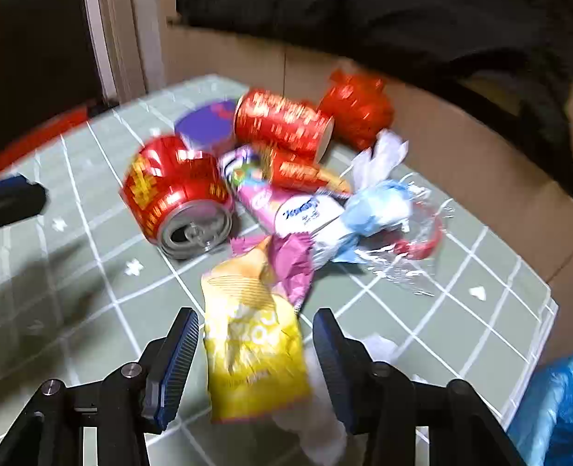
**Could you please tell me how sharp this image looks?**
The image is rather soft and blurry, so fine print on the items can't be read.

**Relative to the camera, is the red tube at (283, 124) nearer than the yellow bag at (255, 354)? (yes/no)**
No.

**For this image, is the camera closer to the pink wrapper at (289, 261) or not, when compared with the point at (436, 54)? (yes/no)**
Yes.

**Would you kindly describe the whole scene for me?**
A pile of colourful wrappers, crumpled plastic and red cylindrical items sits on a grey surface patterned with rows of white dashes. Two dark gripper fingers reach in from the bottom of the view, near a yellow packet. Part of a bright blue object shows at the lower right.

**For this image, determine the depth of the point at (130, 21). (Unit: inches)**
19.6

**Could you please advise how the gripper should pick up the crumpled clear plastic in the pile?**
Close gently on a raised fold and lift slowly, since thin plastic can slip or catch on the items around it.

